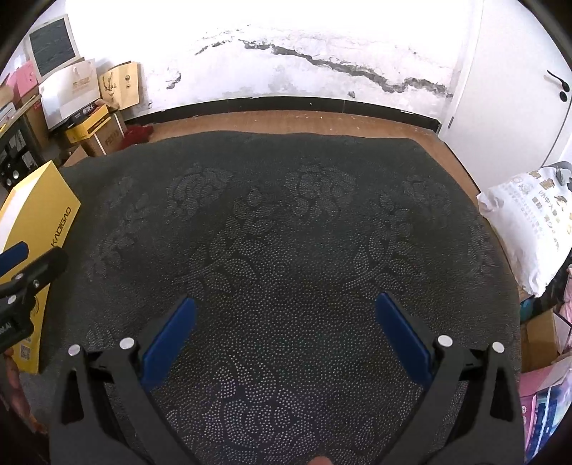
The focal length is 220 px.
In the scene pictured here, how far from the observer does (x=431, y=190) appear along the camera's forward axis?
0.27 metres

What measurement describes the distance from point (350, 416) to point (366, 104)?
161.4 cm

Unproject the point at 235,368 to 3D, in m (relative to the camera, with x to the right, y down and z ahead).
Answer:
(-0.043, 0.109, 0.150)

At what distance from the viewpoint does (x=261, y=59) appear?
1.03 metres

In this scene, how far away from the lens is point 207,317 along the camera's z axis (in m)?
0.17

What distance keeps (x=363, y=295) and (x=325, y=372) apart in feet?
0.25

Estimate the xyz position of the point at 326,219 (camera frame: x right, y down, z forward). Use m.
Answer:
(0.042, -0.016, 0.236)

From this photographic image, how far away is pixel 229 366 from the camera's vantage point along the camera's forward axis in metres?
0.15

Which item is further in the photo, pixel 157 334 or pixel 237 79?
pixel 237 79

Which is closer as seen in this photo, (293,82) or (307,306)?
(307,306)

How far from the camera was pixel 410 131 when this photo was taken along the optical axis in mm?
1269

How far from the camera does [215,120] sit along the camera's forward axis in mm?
1274

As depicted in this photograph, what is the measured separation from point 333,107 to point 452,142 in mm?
910

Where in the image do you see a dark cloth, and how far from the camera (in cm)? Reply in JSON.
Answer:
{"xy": [286, 222], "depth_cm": 23.4}

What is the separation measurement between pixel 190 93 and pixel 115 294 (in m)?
1.53

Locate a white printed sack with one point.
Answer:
(526,222)

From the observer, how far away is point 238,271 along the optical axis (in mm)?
201

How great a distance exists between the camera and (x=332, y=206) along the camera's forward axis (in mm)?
248

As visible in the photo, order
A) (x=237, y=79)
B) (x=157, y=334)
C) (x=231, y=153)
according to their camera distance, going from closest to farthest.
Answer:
(x=157, y=334) → (x=231, y=153) → (x=237, y=79)
